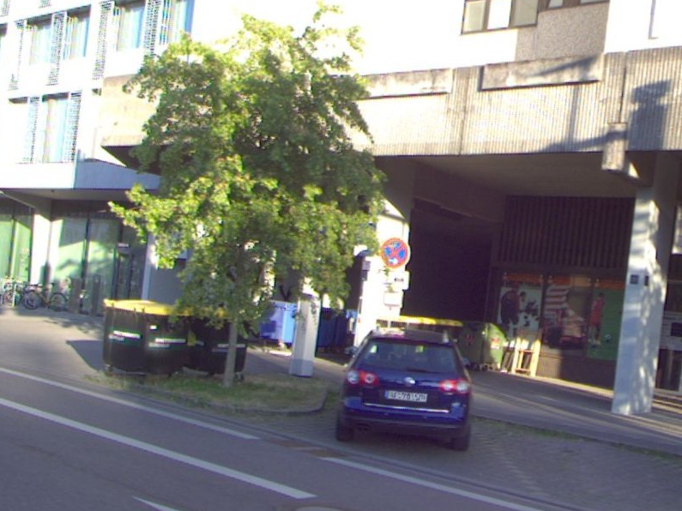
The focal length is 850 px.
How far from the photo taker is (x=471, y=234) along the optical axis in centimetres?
3079

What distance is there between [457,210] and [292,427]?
1305 centimetres

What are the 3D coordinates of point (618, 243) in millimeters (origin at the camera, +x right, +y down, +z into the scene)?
(7640, -332, 22657)

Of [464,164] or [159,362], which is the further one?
[464,164]

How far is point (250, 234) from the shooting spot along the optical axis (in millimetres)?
15501

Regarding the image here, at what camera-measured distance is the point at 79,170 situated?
3054 cm

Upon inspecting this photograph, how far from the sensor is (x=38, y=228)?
35.8 m

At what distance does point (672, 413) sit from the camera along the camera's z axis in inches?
668

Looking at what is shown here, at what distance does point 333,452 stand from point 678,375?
17.2 m

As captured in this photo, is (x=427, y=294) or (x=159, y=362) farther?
(x=427, y=294)

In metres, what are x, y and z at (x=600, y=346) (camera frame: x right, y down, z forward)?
(7.17, 2.41, 22.58)

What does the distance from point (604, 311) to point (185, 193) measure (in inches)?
518

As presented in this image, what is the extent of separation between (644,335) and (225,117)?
351 inches

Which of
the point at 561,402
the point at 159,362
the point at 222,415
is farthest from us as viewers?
the point at 561,402

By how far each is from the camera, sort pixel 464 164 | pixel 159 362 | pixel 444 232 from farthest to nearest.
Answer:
pixel 444 232 > pixel 464 164 > pixel 159 362

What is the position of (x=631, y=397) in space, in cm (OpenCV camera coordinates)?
(577, 270, 1607)

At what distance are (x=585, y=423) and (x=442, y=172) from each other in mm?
10081

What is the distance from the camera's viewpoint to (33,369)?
16068 mm

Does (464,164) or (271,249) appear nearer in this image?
(271,249)

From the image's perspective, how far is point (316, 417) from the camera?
13.0 metres

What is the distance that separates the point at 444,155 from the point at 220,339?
20.2 ft

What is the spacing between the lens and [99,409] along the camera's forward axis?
11.8 metres

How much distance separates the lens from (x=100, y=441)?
930 cm
